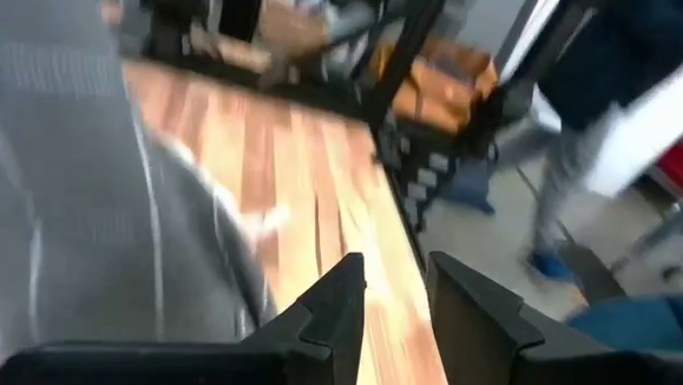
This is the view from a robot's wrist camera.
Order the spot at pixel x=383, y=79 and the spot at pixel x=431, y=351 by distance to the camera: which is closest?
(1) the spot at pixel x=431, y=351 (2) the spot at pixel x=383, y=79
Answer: 1
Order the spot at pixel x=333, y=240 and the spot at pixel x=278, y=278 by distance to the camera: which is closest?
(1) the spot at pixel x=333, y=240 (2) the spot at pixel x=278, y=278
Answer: 2
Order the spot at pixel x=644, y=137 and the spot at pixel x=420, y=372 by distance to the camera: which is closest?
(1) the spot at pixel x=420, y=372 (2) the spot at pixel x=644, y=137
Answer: 1
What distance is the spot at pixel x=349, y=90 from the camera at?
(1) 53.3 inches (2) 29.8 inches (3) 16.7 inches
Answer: 2
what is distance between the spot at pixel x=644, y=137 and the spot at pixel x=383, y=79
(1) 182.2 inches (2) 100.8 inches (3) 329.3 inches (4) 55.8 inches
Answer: 2
